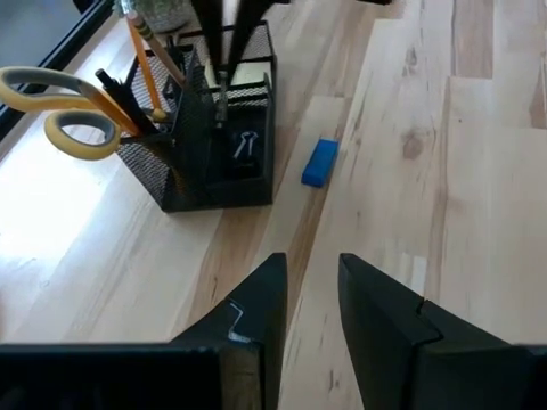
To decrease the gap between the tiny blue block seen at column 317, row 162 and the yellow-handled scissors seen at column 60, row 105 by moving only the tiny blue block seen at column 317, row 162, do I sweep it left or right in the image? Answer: left
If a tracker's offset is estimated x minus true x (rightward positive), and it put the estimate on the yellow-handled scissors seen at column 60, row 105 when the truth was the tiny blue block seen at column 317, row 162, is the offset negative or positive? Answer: negative
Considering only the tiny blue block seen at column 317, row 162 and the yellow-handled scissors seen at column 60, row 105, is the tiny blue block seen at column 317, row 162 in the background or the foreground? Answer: the background
